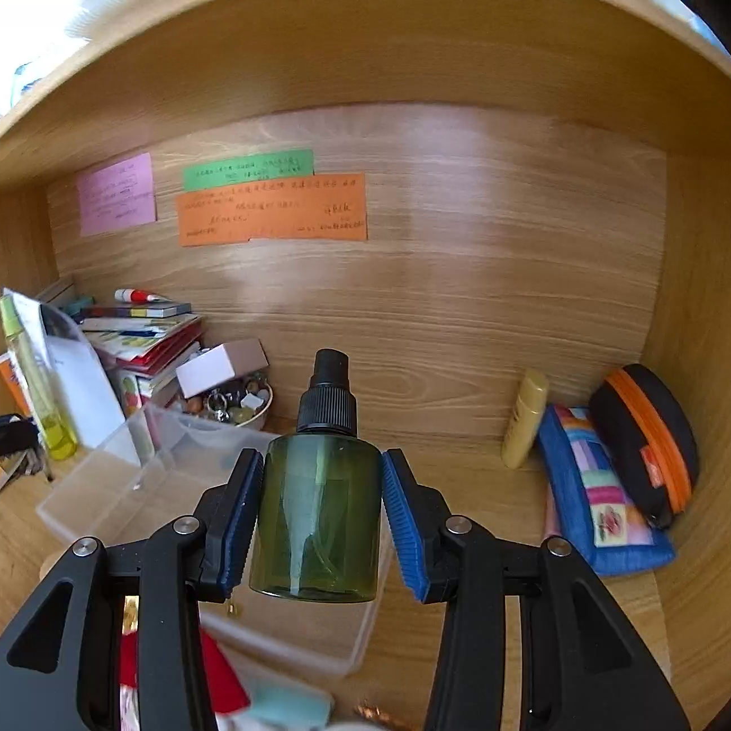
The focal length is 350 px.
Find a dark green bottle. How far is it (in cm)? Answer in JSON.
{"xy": [319, 514], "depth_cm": 9.2}
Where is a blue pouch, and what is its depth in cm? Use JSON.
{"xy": [598, 516], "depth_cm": 18.1}
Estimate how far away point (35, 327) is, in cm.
24.0
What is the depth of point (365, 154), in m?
0.263
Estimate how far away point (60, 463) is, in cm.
34.7
